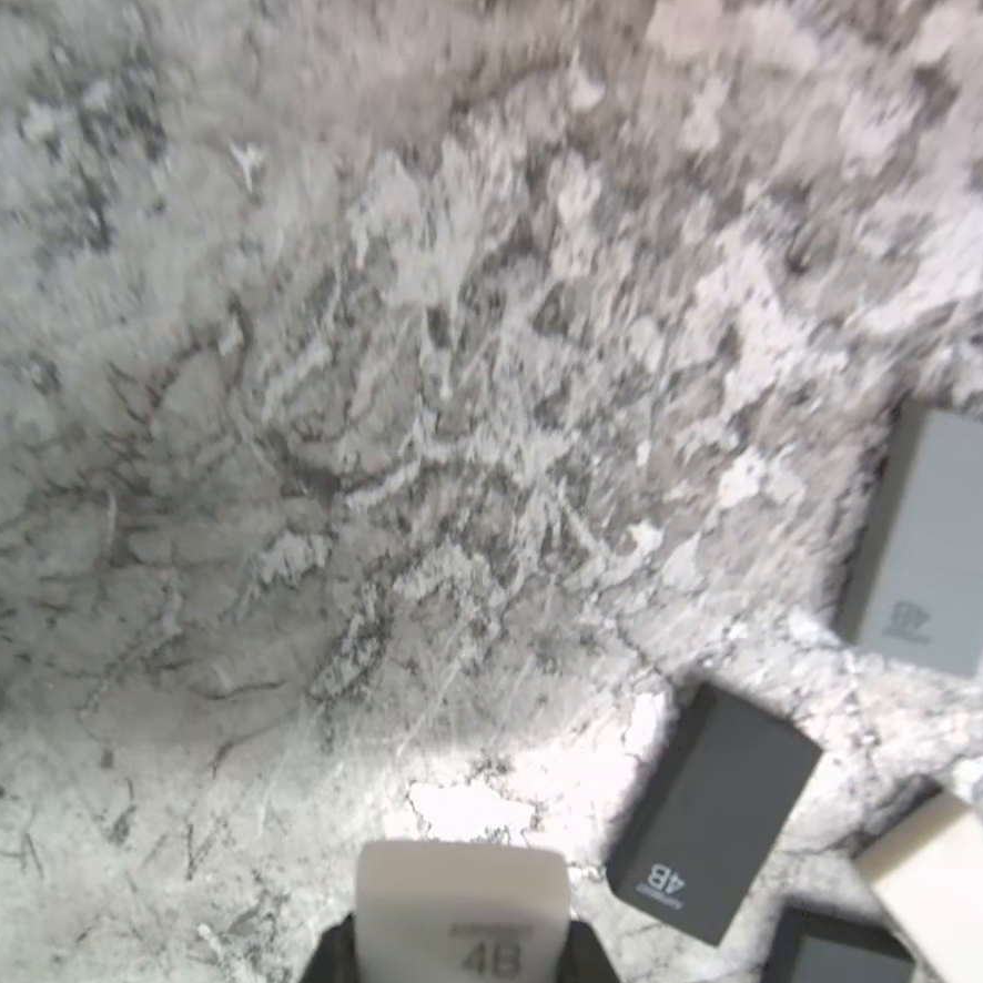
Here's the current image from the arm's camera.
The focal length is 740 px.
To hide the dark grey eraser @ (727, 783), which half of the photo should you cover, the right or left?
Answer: Right
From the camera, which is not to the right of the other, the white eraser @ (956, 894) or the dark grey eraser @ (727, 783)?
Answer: The dark grey eraser
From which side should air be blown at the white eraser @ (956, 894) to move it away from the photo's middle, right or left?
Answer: Left
